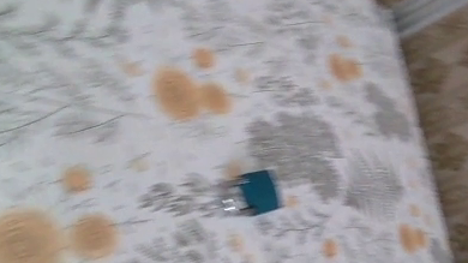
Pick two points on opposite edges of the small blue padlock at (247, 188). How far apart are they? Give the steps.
Physical size ~ 3.7 cm
Opposite edges: (244, 173), (254, 215)
Size in the image = sqrt((254 - 244)**2 + (215 - 173)**2) = 43 px
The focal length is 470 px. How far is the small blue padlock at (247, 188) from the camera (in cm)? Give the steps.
Depth = focal length * physical size / size in the image = 470 * 3.7 / 43 = 40.4 cm
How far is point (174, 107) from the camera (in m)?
0.376
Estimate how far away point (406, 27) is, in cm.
83.1
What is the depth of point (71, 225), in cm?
28.6
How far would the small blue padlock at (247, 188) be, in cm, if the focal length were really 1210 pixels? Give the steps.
Depth = focal length * physical size / size in the image = 1210 * 3.7 / 43 = 104.1 cm
